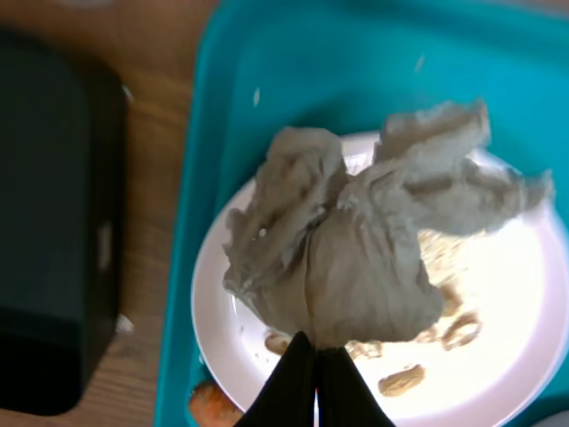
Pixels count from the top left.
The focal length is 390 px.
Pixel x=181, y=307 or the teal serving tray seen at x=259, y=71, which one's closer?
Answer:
The teal serving tray seen at x=259, y=71.
